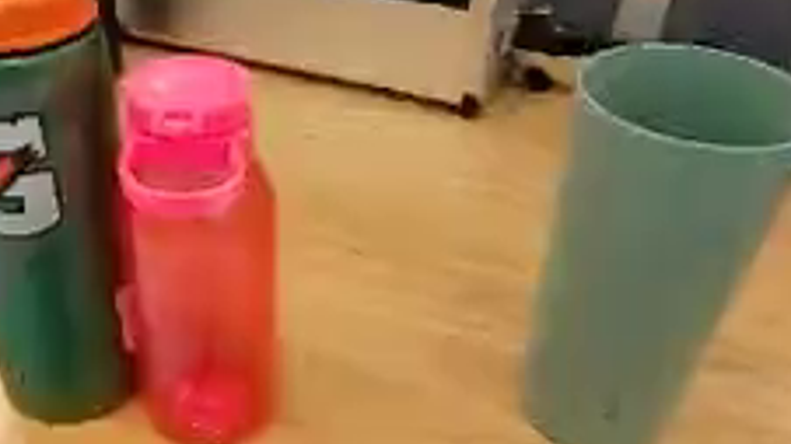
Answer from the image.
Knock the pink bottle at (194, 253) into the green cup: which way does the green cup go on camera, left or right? right
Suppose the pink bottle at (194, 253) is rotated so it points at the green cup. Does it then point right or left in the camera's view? right
